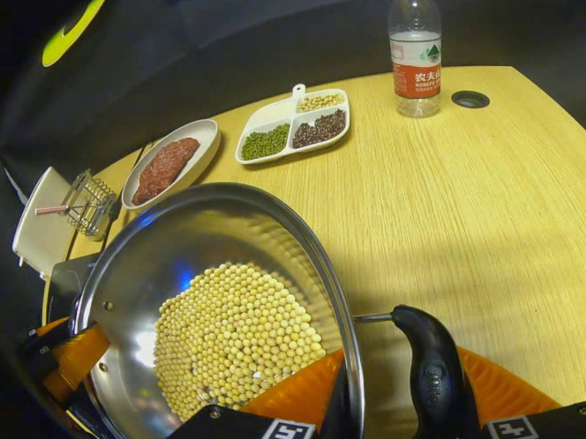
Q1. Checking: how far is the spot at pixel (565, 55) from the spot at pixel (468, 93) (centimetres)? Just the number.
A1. 26.0

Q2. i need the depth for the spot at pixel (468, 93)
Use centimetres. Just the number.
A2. 31.6

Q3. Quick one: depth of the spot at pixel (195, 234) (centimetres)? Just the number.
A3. 22.8

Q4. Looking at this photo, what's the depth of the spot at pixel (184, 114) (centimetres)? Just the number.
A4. 53.4

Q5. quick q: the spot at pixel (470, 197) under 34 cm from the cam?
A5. Yes.

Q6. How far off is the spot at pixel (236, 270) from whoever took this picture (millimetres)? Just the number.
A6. 228

